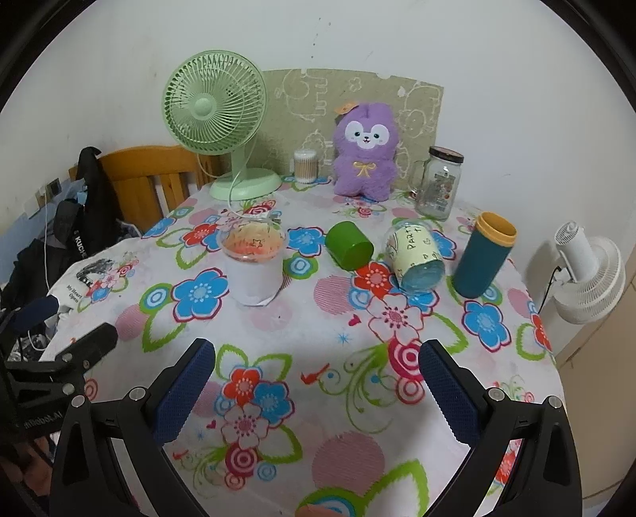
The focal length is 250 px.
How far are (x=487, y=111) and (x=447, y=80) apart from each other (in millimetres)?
120

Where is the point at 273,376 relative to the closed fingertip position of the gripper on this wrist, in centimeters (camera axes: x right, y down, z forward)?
(-4.0, 5.9, 7.9)

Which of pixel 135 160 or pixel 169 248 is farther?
pixel 135 160

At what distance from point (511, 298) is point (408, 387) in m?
0.237

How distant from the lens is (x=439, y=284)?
11.93 inches

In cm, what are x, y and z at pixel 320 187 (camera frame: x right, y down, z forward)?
(0.8, -19.3, 54.1)

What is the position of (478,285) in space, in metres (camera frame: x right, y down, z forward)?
(0.210, 0.018, 0.266)

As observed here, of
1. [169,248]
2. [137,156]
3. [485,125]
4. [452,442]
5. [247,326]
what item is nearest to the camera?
[452,442]

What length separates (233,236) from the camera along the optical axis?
0.251 meters

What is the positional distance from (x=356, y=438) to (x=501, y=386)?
0.167m

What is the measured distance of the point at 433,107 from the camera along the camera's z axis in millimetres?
412

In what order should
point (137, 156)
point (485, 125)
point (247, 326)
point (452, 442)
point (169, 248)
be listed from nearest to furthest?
1. point (452, 442)
2. point (247, 326)
3. point (169, 248)
4. point (485, 125)
5. point (137, 156)

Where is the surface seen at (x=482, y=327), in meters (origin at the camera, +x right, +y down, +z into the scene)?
(0.205, 0.069, 0.246)

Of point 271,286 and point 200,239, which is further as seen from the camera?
point 200,239

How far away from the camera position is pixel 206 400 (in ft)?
0.600

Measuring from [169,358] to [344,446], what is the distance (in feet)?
0.625

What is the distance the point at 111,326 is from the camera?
111 millimetres

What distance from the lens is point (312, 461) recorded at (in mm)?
149

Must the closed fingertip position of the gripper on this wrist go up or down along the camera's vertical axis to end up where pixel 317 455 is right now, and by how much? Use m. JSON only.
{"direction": "down", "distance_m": 0.109}

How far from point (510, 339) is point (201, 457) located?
0.358 metres

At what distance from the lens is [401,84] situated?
1.307 ft

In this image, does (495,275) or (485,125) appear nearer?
(495,275)

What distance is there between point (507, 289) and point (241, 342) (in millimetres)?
384

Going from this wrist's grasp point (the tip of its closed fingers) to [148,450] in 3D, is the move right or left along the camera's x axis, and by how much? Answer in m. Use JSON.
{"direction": "left", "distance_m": 0.045}

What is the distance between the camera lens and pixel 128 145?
0.593 m

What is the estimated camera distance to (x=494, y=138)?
15.97 inches

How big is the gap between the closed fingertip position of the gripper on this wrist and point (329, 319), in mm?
132
